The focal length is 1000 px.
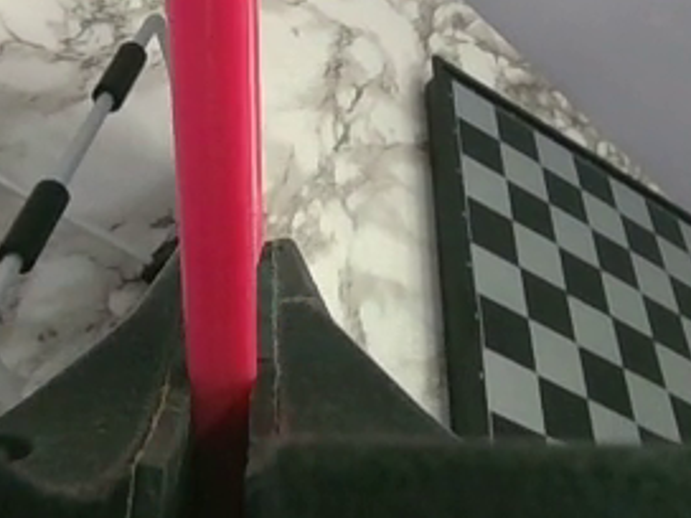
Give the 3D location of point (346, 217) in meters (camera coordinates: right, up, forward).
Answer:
(0.000, 0.023, 0.531)

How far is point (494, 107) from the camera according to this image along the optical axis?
663 mm

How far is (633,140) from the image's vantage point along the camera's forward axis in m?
0.855

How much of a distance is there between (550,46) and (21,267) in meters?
0.575

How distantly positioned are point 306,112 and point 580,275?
19.1 cm

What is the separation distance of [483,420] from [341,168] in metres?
0.161

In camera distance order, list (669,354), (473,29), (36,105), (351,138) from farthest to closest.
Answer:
(473,29) > (669,354) > (351,138) > (36,105)

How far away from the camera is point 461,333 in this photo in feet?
1.661

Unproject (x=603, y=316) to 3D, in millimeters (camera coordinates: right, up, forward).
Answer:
(149, -32, 597)

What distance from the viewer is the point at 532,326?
544 mm

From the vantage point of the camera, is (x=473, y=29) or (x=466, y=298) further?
(x=473, y=29)

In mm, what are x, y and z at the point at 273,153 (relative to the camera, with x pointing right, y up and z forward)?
(-39, 56, 522)

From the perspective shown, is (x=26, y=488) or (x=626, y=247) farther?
(x=626, y=247)

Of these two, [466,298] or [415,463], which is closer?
[415,463]

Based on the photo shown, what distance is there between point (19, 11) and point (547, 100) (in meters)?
0.450

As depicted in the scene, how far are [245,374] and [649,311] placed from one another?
22.69 inches

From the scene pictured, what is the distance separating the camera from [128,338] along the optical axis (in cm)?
10.2

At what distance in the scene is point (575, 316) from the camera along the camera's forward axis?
1.892 ft

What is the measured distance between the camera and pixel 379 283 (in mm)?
518

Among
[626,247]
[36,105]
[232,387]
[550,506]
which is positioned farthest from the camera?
[626,247]

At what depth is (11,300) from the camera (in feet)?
1.221

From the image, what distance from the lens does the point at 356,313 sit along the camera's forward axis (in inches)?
19.46

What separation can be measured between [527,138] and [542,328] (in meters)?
0.169
